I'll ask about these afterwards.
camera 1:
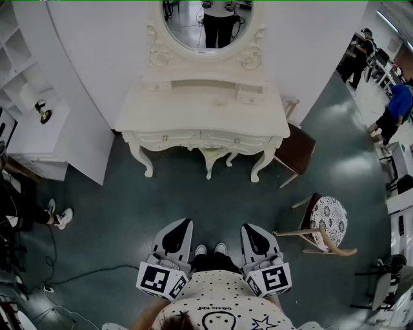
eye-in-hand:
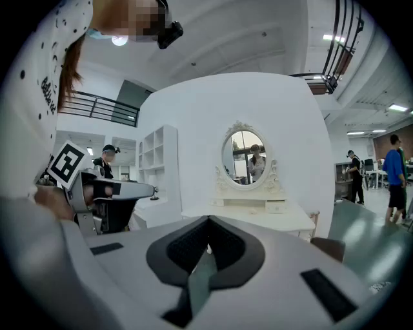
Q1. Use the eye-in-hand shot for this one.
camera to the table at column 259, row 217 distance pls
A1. ~60.6 cm.

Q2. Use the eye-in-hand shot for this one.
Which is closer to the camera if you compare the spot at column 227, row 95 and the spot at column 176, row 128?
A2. The spot at column 227, row 95.

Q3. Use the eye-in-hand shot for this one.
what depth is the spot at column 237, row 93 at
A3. ~99.1 cm.

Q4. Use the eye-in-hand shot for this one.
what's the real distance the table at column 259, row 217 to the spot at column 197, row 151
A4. ~100.8 cm.

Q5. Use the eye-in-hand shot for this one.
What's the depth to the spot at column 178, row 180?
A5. ~145.5 cm.

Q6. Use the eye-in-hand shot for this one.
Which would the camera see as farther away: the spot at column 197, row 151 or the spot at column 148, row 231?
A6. The spot at column 197, row 151.

